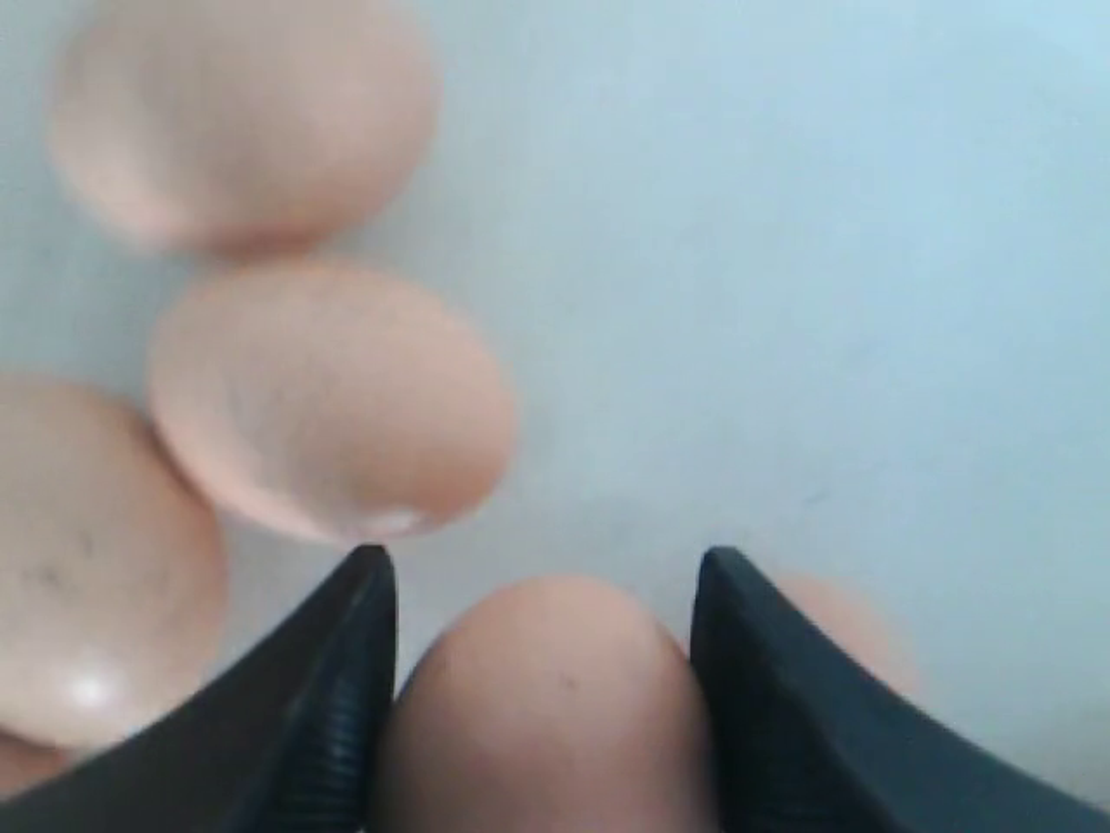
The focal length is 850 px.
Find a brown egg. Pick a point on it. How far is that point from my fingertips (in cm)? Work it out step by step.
Where the fingertips would meet: pixel (548, 608), depth ≈ 12.0 cm
Brown egg: pixel (552, 715), depth ≈ 8.9 cm
Ahead = object depth - fingertip depth = 8.9 - 12.0 = -3.1 cm
Right of the fingertips ≈ 0.1 cm
Down from the fingertips ≈ 0.3 cm
Straight-line distance = sqrt(ahead^2 + right^2 + down^2) = sqrt((-3.1)^2 + 0.1^2 + 0.3^2) = 3.1 cm
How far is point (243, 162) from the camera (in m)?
0.13
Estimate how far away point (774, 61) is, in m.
0.18
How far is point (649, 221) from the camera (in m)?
0.18
